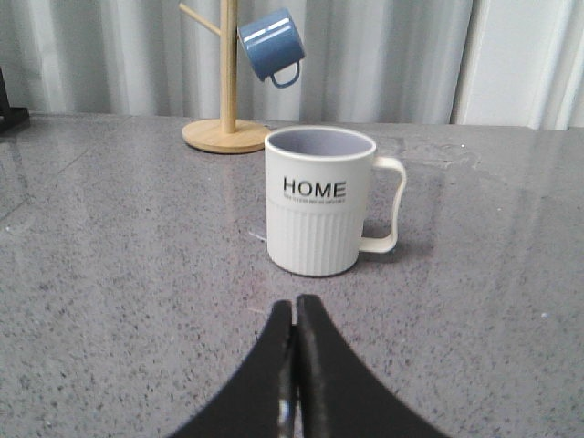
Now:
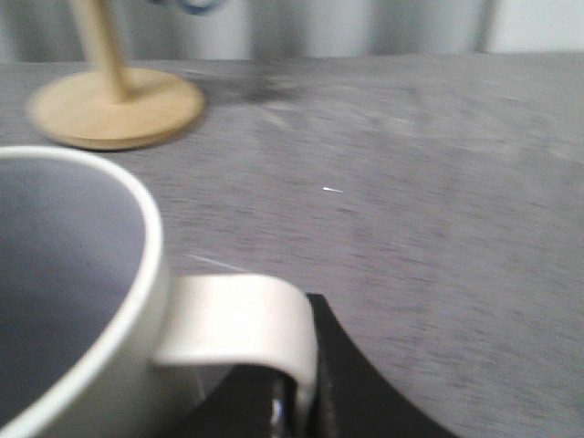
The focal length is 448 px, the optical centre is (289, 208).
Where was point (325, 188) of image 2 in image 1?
hidden
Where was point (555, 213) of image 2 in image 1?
[462, 187]
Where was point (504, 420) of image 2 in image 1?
[408, 235]
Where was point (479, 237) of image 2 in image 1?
[417, 192]
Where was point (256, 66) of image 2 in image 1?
[303, 124]
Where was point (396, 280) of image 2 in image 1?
[371, 201]
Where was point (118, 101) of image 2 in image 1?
[230, 132]
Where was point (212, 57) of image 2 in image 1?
[275, 120]
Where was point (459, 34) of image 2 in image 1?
[433, 111]
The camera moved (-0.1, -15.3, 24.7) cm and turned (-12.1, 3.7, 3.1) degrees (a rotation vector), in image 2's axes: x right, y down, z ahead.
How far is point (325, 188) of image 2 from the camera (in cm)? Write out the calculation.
Same point in image 1: hidden, so can't triangulate
Depth ≈ 30.1 cm
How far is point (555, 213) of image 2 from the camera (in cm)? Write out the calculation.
Same point in image 1: (462, 187)
Lens distortion: small
Without the rotation = (462, 187) rotated by (12.1, -3.7, -3.1) degrees = (431, 83)
Disparity in y = 83 - 213 = -130 px
Pixels from centre = 83 - 208 = -125 px
Depth = (focal length * move down - pixels from centre * move ahead) / disparity = (448 * (-15.3) - (-125) * 24.7) / (-130) = (-6854.4 - (-3087.5)) / (-130) = -3766.9 / (-130) = 29.0 cm
